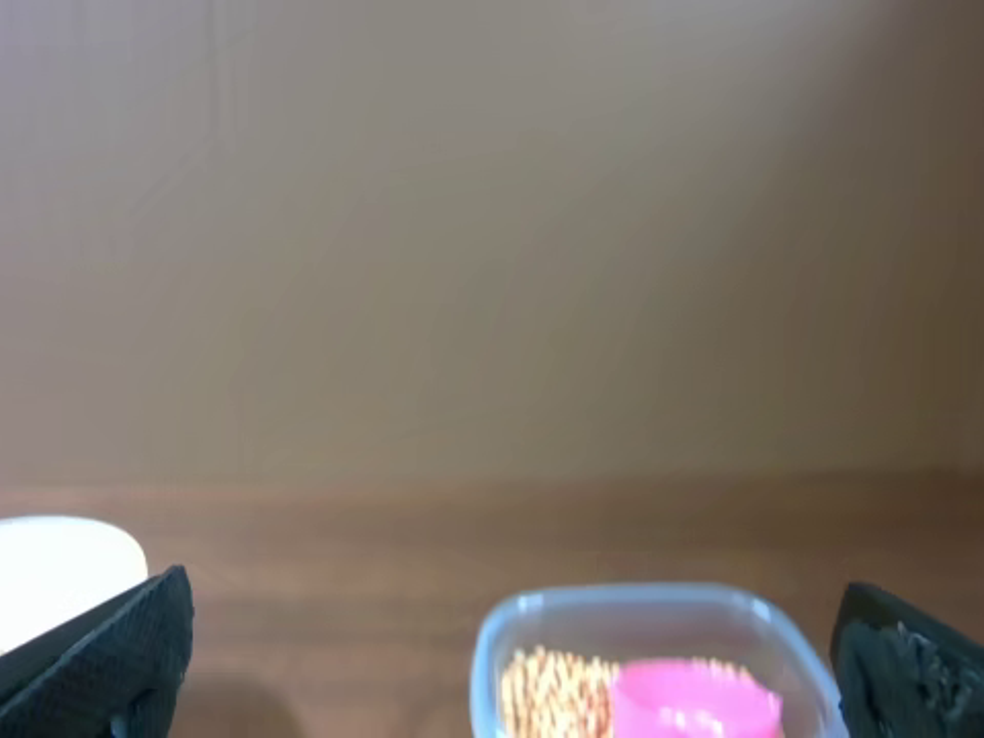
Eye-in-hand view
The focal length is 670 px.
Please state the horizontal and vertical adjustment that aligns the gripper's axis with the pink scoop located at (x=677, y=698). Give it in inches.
Move 3.1 inches to the right and 8.2 inches down.

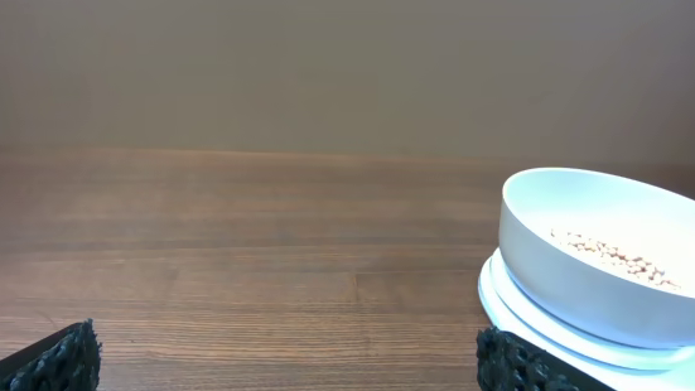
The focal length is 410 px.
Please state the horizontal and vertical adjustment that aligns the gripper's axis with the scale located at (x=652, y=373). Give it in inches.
Move 9.3 inches to the right and 5.9 inches down.

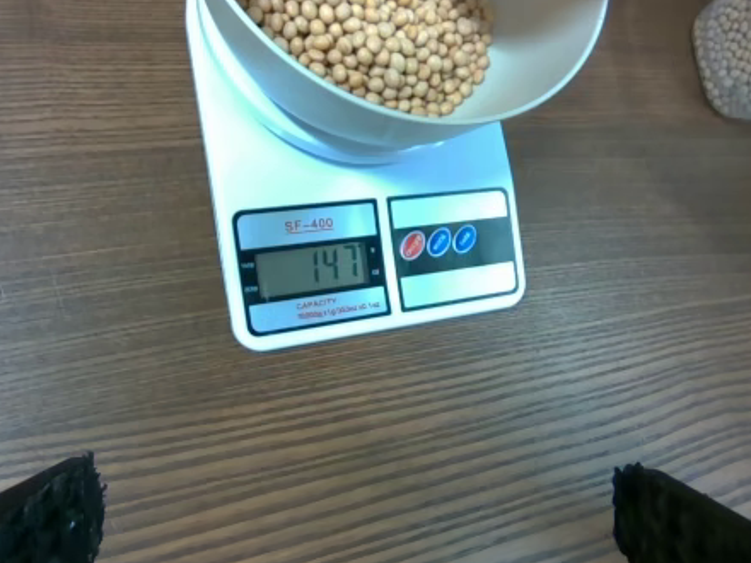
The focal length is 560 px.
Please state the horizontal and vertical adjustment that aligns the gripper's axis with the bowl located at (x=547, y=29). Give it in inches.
Move 3.0 inches to the right and 2.8 inches up.

